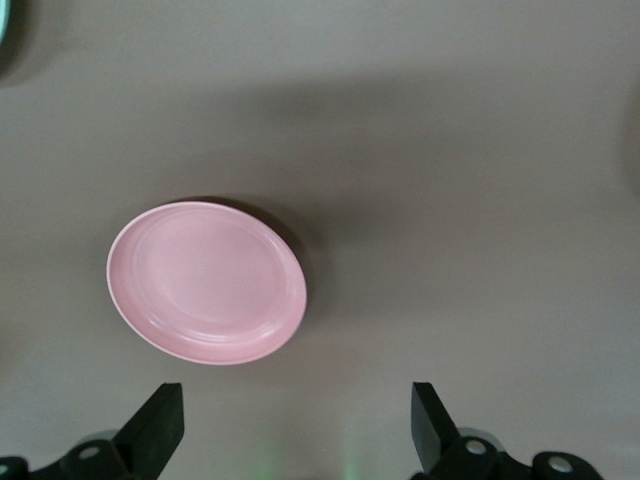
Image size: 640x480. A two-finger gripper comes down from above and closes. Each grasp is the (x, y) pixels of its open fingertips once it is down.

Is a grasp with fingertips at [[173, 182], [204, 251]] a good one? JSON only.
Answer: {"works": true}

